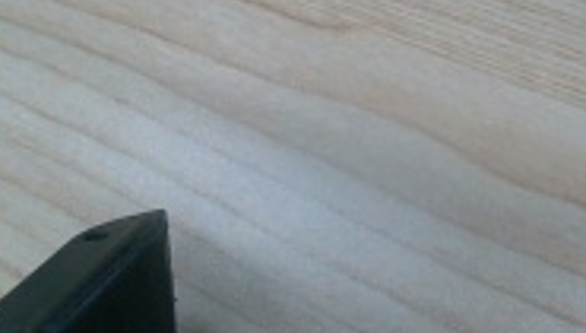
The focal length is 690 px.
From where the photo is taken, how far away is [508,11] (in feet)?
0.446

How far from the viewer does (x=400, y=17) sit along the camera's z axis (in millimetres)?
137

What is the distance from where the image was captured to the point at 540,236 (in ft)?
0.360

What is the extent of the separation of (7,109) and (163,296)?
6.2cm

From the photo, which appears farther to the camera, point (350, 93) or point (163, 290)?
point (350, 93)

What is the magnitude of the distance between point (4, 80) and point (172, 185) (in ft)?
0.135

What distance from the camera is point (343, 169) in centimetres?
12.0

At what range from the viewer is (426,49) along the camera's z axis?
0.133 m

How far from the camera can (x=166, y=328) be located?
0.094 metres

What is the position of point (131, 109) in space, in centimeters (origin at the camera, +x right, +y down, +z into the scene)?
(-2.9, -1.0, 13.1)

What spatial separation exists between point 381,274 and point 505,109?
0.131 feet

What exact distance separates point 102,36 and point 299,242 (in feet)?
0.196

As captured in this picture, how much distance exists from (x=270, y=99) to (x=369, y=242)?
1.34 inches

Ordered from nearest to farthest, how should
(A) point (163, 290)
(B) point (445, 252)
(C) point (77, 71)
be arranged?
(A) point (163, 290), (B) point (445, 252), (C) point (77, 71)

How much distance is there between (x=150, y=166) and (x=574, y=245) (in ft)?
0.241

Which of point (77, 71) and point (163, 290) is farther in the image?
point (77, 71)

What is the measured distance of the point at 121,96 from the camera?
0.133 meters

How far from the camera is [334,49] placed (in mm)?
134

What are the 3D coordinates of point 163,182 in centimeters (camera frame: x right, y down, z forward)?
(-2.2, 0.3, 12.2)

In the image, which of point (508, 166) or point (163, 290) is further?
point (508, 166)

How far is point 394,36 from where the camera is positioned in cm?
13.5

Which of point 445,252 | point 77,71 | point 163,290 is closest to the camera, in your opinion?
point 163,290

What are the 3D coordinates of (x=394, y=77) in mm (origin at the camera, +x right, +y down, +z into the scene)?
(19, -16, 130)
